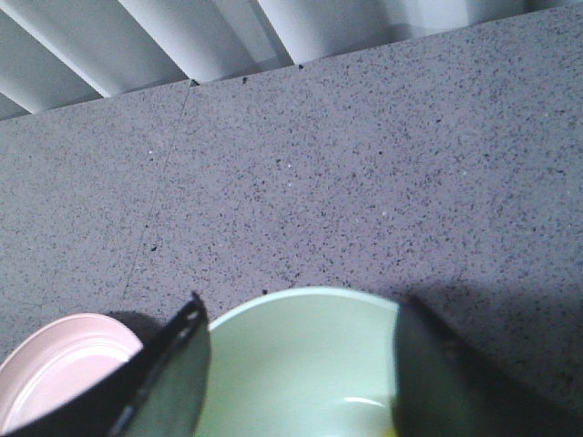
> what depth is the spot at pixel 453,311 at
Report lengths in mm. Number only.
271
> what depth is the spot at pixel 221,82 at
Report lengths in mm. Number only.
471
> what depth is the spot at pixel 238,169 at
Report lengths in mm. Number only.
401
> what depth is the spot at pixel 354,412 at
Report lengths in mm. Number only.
249
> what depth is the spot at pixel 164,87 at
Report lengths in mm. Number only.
510
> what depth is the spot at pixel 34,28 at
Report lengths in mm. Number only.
458
